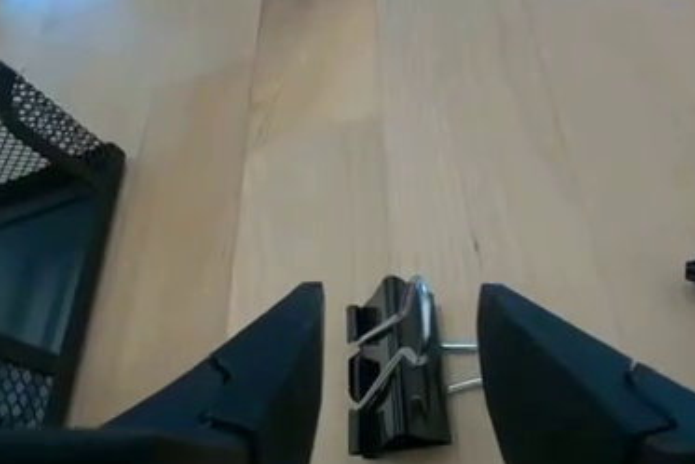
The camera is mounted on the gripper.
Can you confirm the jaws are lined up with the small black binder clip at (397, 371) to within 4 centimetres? Yes
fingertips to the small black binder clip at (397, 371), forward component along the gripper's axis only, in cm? 0.6 centimetres from the fingertips.
